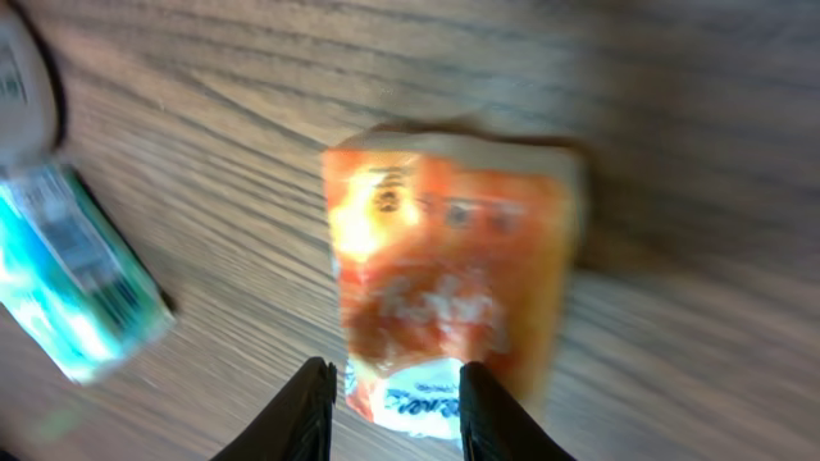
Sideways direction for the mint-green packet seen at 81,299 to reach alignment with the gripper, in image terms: right.
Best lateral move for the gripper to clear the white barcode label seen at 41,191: right.
